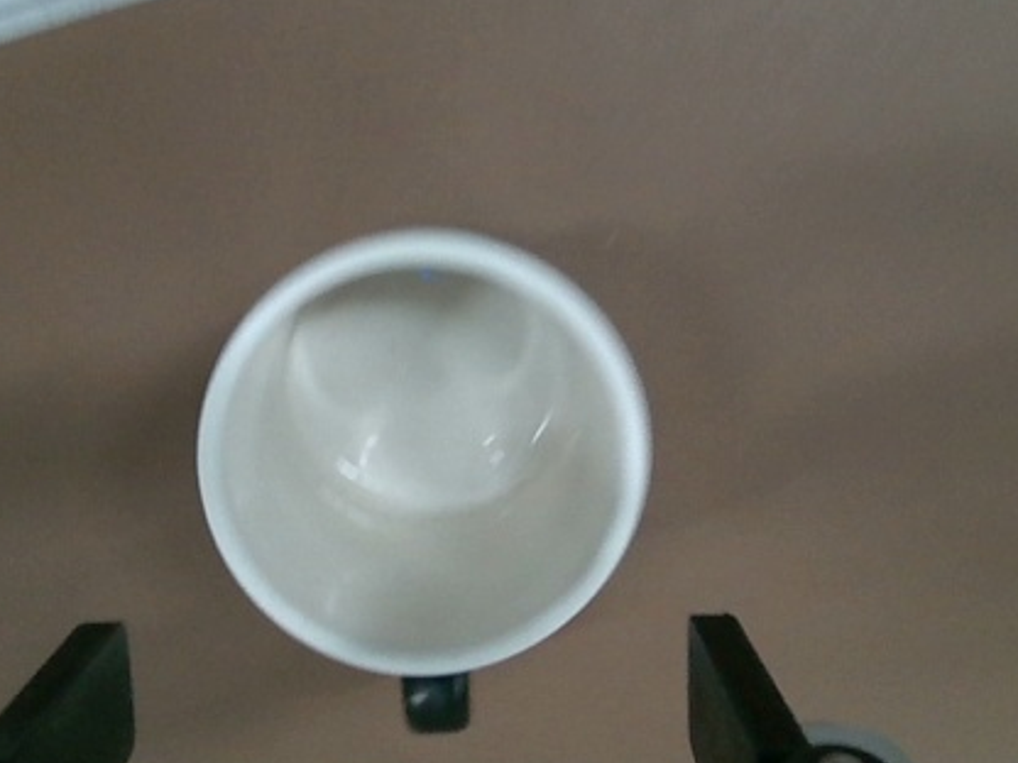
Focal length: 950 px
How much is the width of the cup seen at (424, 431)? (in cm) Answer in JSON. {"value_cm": 12.1}
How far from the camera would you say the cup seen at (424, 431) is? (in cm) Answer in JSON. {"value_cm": 27.4}
